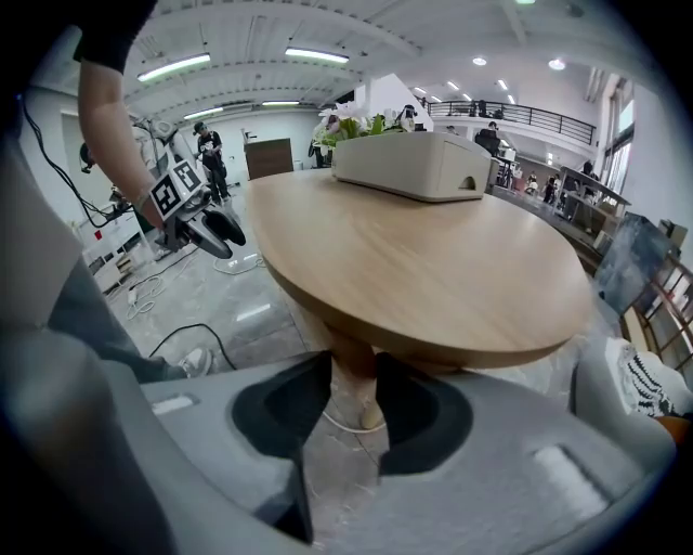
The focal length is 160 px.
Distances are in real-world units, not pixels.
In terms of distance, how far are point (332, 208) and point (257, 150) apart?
6.162 ft

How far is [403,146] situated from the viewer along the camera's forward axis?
0.589 feet

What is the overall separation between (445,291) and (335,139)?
45.8 cm

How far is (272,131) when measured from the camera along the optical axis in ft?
13.625

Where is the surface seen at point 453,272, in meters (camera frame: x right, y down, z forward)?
(0.055, 0.000, 0.079)

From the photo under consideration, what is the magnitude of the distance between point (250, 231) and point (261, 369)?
157.3cm

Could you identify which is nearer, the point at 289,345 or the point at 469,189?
the point at 469,189

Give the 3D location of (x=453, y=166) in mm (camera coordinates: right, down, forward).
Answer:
(133, -138, 172)

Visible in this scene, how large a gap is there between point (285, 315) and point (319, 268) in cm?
60.9

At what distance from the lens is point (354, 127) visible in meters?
0.332

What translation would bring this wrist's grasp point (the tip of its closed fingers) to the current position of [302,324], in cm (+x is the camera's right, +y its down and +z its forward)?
(-17.4, 14.2, 47.8)

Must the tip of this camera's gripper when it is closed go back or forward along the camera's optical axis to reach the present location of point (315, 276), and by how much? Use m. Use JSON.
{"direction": "back", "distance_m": 0.028}

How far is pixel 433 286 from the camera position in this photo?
72 mm

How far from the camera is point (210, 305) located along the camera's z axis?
2.111 ft

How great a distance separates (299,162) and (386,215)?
22.215 ft

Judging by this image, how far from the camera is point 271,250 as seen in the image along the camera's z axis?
10.0cm

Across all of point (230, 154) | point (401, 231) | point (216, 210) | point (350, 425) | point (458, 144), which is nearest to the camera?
point (401, 231)

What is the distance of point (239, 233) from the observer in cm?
31.3

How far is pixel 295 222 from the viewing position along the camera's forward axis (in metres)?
0.139

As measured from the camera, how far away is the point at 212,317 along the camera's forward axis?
58.8cm

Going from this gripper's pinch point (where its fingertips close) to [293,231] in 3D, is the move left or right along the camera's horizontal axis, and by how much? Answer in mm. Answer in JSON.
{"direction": "left", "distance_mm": 38}

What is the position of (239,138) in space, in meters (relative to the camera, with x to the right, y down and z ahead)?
(-3.684, -4.450, 3.901)

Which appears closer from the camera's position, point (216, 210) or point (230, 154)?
point (216, 210)

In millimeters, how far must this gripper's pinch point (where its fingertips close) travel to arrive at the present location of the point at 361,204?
150

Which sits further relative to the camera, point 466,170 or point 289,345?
point 289,345

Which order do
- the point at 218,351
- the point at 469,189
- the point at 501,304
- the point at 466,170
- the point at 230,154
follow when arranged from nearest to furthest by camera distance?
the point at 501,304 < the point at 466,170 < the point at 469,189 < the point at 218,351 < the point at 230,154

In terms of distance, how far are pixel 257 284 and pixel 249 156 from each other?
1.451 metres
